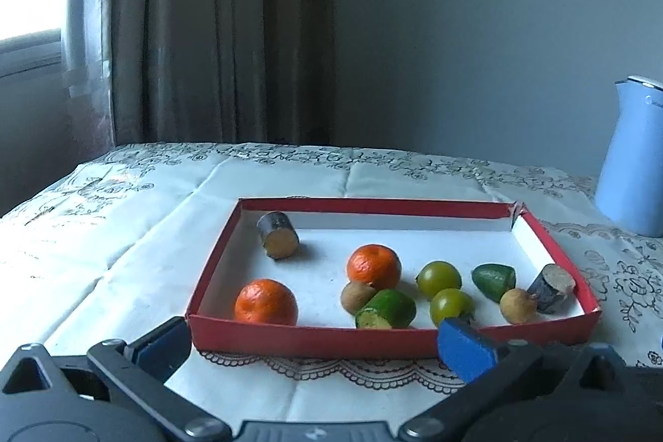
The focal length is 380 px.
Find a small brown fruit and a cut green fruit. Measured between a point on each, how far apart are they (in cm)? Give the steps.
Small brown fruit: pixel (356, 296), depth ≈ 26.9 cm
Cut green fruit: pixel (385, 310), depth ≈ 24.1 cm
Difference across the image ≈ 1.7 cm
Depth difference = 26.9 - 24.1 = 2.8 cm
Distance = √(difference across the image² + depth difference²) = √(1.7² + 2.8²) = 3.3 cm
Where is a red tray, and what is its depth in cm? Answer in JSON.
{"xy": [390, 341], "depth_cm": 23.0}
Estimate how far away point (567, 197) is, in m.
0.508
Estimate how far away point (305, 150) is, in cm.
65.9
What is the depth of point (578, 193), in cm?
52.0
